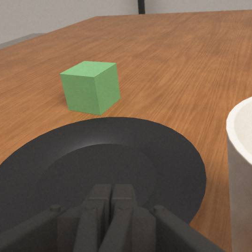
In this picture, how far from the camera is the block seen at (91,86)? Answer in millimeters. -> 330 millimeters
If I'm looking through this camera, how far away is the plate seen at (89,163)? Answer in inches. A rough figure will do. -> 10 inches
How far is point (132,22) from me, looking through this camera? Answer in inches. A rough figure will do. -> 38 inches
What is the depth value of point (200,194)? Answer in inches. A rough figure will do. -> 8 inches
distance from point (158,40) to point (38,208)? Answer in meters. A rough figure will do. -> 0.58 meters
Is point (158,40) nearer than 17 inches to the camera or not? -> No
